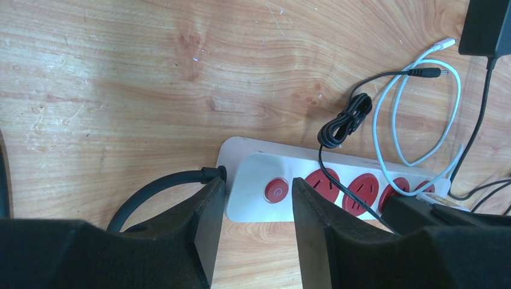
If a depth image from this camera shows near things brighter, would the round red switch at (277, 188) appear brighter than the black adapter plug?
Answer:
yes
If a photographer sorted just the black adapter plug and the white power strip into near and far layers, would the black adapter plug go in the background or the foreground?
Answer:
the background
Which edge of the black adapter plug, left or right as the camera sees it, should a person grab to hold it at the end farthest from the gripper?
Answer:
right
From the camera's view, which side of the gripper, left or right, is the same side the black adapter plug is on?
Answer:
right
